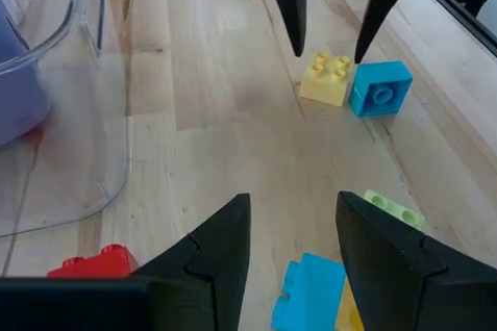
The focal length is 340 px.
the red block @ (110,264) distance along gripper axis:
0.017 m
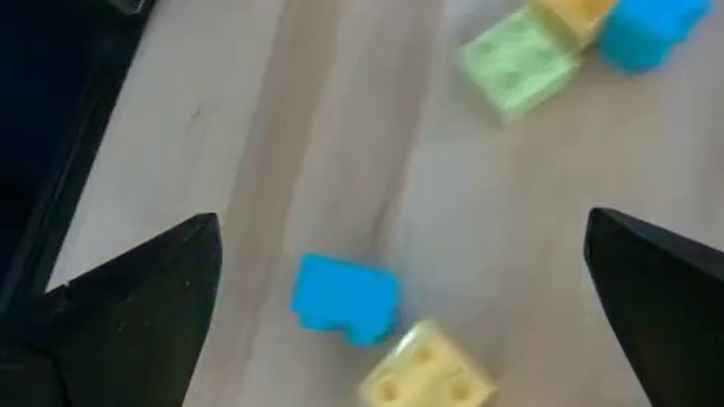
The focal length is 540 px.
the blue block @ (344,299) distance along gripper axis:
0.052 m
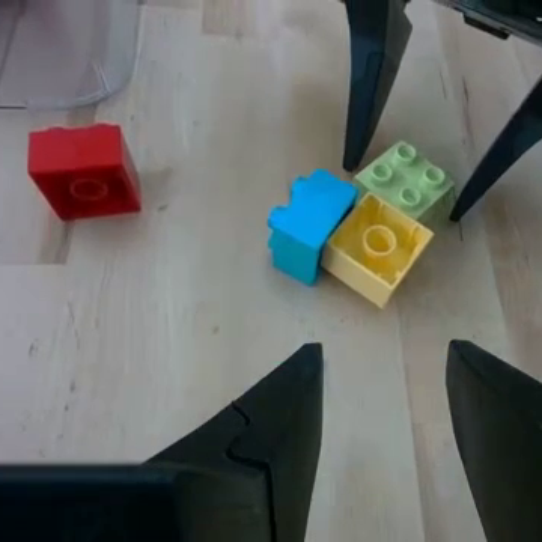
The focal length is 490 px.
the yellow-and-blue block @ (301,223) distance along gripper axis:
0.076 m
